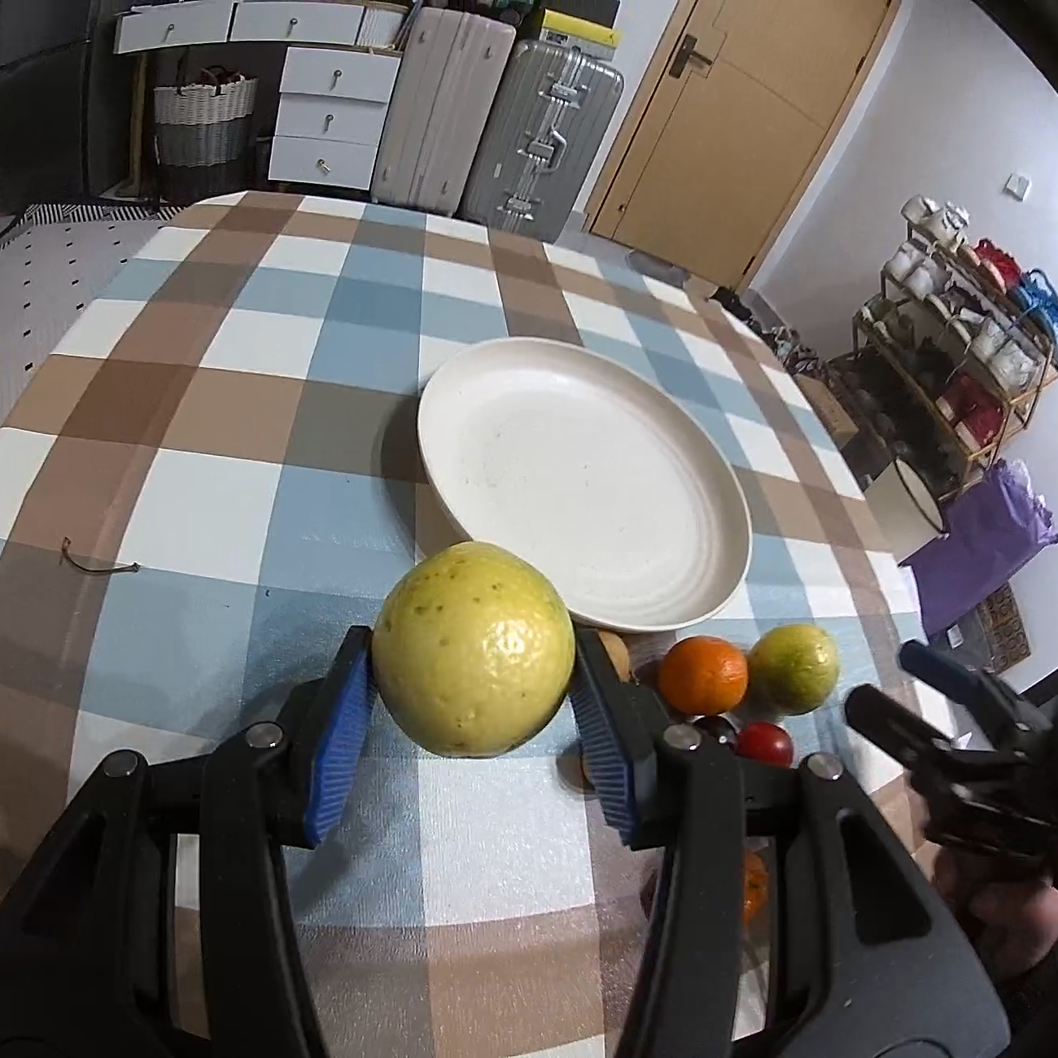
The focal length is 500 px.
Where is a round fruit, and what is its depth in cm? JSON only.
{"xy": [794, 667], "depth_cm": 19.1}
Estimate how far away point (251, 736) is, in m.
0.074
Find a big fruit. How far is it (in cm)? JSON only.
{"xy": [473, 649], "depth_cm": 9.7}
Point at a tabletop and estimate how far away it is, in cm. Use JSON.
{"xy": [227, 488], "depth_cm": 21.0}
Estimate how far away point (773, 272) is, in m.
2.306
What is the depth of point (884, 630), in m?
0.293
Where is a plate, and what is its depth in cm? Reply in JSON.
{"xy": [581, 480], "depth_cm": 27.3}
